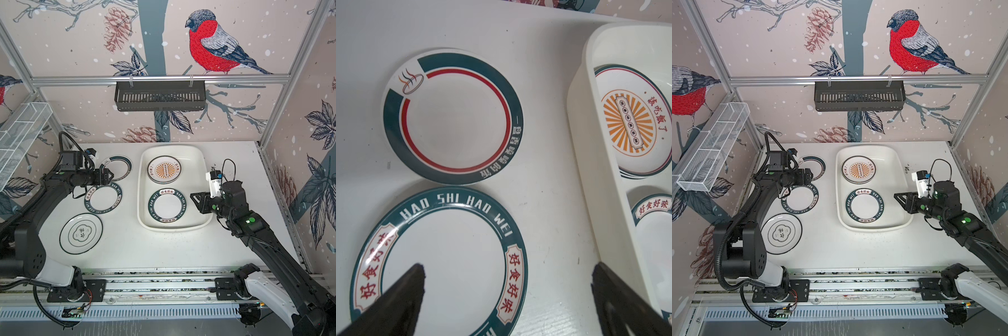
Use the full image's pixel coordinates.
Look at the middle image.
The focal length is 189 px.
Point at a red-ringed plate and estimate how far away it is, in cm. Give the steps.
Pixel: (452, 116)
Endpoints: (389, 81), (514, 155)
Size in pixels = √((514 − 389)² + (155 − 81)²) = 145 px
Real size ≈ 18.1 cm
Distance from the camera = focal length × real size / size in pixels = 189 × 18.1 / 145 = 23.6 cm
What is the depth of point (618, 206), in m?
0.198
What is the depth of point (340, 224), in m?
0.205
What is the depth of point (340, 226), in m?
0.205
